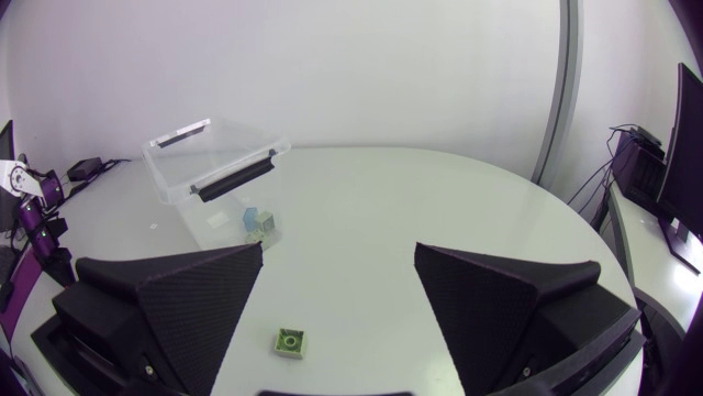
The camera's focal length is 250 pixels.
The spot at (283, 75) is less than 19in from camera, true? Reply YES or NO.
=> NO
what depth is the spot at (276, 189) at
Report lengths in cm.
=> The camera is 36.1cm from the spot at (276, 189).
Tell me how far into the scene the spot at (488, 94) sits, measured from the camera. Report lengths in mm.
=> About 659mm from the camera.
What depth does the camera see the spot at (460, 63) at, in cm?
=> Approximately 61.6cm.
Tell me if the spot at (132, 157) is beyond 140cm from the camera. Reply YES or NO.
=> NO
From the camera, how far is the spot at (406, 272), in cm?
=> Estimated at 35.1cm.
